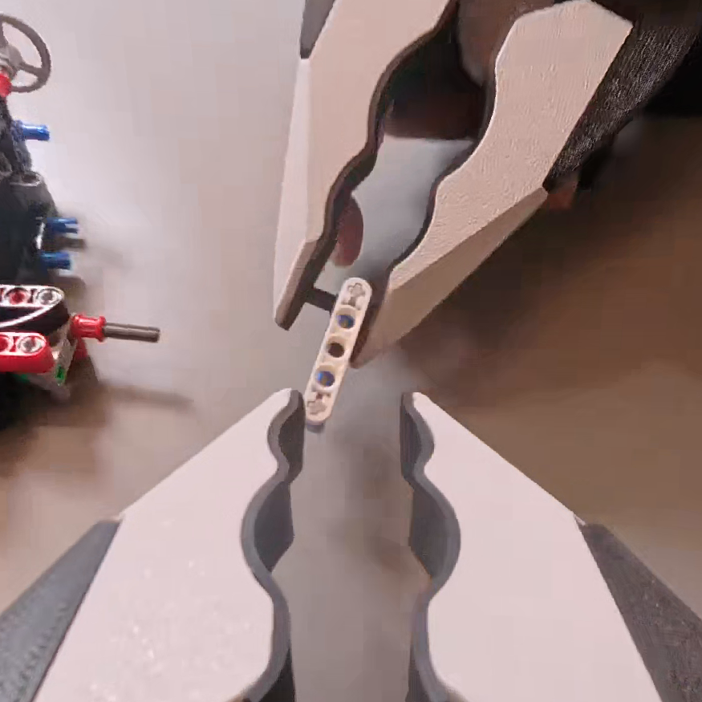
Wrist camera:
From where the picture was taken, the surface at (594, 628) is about 7.3 centimeters away.
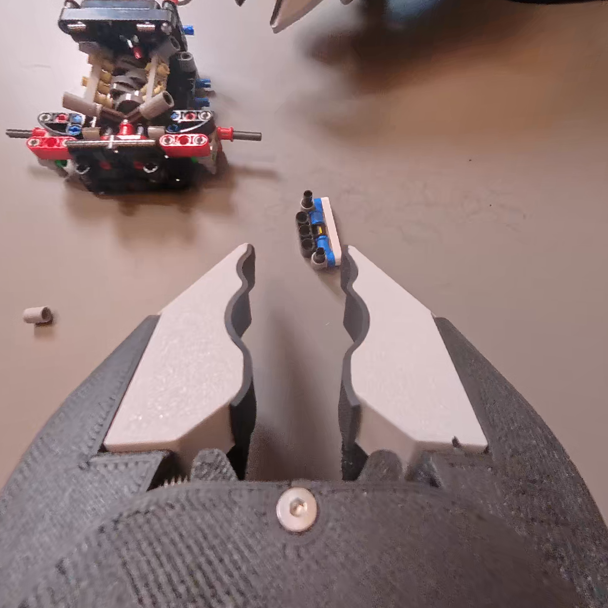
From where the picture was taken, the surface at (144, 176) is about 16.6 centimeters away.
